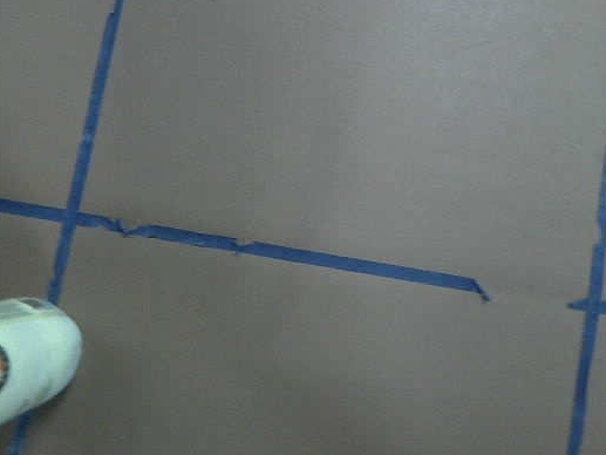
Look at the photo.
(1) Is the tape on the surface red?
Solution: No, the tape is blue.
(2) How far does the spot at pixel (229,97) lie from the point of view of this shot? In m, please. Answer in a sentence.
Solution: The z-distance from the camera to the spot at pixel (229,97) is 0.415 m.
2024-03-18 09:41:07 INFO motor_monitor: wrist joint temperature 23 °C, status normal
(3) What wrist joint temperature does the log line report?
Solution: The log line reports a wrist joint temperature of 23 °C.
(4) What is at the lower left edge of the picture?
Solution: A pale greenish-white rounded object
(5) What depth would a depth sensor at the camera report for the spot at pixel (413,259)? In m, please. Answer in a sentence.
Solution: The camera is separated from the spot at pixel (413,259) by 0.402 m.
(6) depth from camera for the spot near (2,366)
In m, please. Answer in a sentence.
Solution: The estimated depth of the spot near (2,366) from the camera is 0.308 m.
(7) What distance separates the spot at pixel (52,58) from the camera? In m, please. Answer in a sentence.
Solution: Along the camera's viewing axis, the spot at pixel (52,58) is 0.421 m out.
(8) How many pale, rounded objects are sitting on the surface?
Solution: There is one pale, rounded object.
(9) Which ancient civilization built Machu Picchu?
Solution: The Inca
